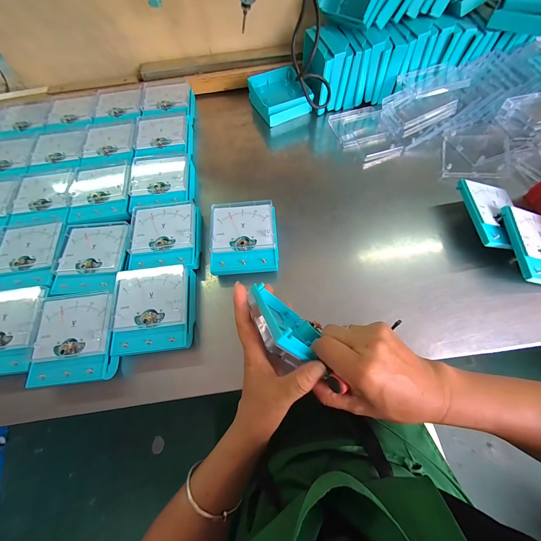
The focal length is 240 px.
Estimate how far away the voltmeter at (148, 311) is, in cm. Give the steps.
Endpoints: (153, 268), (153, 352)
Physical size: about 11.8 cm
Size in the image = 352 - 268 = 84 px
Distance = focal length * physical size / size in the image = 240 * 11.8 / 84 = 33.7 cm
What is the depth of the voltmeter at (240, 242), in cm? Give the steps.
Endpoints: (244, 202), (244, 274)
Physical size: about 11.5 cm
Size in the image = 274 - 202 = 72 px
Distance = focal length * physical size / size in the image = 240 * 11.5 / 72 = 38.3 cm
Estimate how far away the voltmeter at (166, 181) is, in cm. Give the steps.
Endpoints: (129, 184), (196, 184)
Physical size: about 12.0 cm
Size in the image = 196 - 129 = 67 px
Distance = focal length * physical size / size in the image = 240 * 12.0 / 67 = 43.0 cm
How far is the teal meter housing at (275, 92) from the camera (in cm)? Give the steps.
Endpoints: (267, 71), (287, 122)
Physical size: about 11.6 cm
Size in the image = sqrt((287 - 267)^2 + (122 - 71)^2) = 55 px
Distance = focal length * physical size / size in the image = 240 * 11.6 / 55 = 50.6 cm
